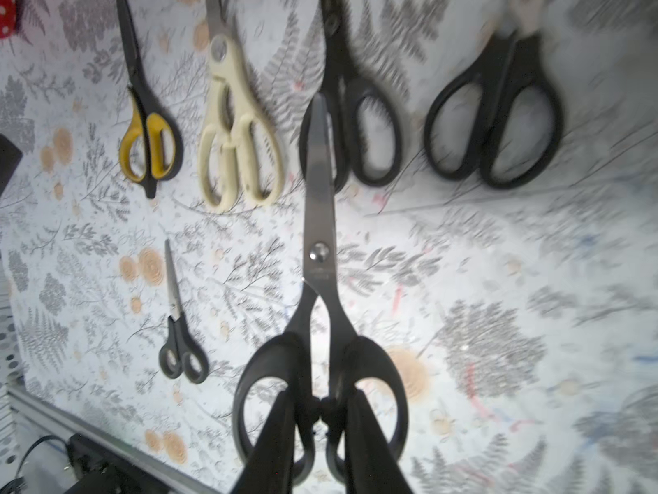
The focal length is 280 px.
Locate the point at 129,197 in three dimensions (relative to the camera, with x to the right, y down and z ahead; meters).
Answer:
(-0.213, -0.049, 0.287)

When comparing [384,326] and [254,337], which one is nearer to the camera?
[384,326]

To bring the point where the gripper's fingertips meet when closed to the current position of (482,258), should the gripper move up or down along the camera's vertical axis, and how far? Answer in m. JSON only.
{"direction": "up", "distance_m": 0.044}

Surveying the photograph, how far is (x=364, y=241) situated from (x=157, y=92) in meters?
0.231

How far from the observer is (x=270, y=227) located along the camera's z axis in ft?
0.744

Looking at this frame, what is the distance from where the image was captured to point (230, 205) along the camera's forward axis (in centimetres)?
23.0

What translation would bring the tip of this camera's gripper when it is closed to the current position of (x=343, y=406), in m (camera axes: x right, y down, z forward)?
(0.007, -0.002, -0.004)

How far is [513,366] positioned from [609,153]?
4.76 inches

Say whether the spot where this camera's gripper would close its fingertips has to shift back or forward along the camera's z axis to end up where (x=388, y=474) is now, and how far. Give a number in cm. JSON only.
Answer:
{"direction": "back", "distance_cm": 3.5}

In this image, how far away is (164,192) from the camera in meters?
0.267

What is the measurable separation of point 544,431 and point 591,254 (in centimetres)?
10.4

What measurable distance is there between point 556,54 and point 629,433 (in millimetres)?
196

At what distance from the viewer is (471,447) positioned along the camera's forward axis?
0.633 feet

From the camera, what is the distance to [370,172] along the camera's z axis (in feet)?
0.626

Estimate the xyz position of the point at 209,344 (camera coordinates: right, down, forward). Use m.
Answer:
(-0.120, 0.091, 0.274)

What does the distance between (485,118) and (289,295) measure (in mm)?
174

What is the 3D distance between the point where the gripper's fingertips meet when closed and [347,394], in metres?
0.011

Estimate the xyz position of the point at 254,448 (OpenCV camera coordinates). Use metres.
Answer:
(-0.018, 0.046, 0.067)

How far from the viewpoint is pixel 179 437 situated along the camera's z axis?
1.034ft

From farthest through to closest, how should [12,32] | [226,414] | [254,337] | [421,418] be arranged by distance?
[12,32] → [226,414] → [254,337] → [421,418]

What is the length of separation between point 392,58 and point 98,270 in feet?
1.245

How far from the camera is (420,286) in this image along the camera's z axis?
18.9 centimetres

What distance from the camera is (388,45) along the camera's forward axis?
0.573 ft

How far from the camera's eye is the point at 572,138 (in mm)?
150

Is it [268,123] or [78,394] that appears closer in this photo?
[268,123]

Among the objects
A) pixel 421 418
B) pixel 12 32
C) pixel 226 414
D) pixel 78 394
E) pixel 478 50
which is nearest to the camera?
pixel 478 50

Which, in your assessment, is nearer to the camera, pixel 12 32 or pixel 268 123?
pixel 268 123
